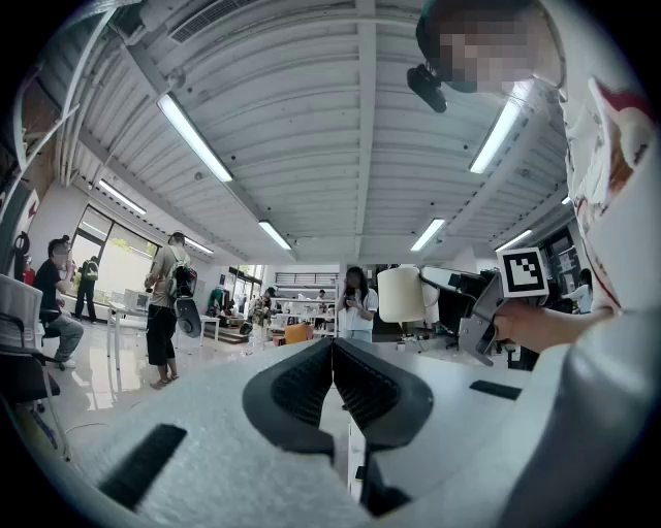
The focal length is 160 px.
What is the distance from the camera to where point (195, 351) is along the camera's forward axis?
2549mm

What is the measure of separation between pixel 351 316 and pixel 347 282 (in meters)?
0.385

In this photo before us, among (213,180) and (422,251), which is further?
(422,251)

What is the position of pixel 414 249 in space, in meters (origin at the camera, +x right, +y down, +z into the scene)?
(1.870, -0.339, 3.213)

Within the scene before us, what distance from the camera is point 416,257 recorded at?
15.071ft

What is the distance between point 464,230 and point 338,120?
11.879 feet

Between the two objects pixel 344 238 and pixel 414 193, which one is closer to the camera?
pixel 414 193

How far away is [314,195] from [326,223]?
844mm

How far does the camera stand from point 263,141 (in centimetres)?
150.1

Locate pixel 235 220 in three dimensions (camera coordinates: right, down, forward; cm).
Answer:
(-208.2, -97.5, 306.4)

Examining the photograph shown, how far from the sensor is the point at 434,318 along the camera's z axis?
5088 millimetres

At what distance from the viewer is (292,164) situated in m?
1.852

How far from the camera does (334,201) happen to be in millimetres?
2584

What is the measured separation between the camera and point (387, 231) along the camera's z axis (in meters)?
3.438

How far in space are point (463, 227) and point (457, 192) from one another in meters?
1.333

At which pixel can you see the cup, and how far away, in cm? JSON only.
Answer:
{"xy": [402, 295], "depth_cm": 25.4}

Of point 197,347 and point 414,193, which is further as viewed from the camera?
point 197,347

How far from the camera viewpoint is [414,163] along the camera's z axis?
1.721 m
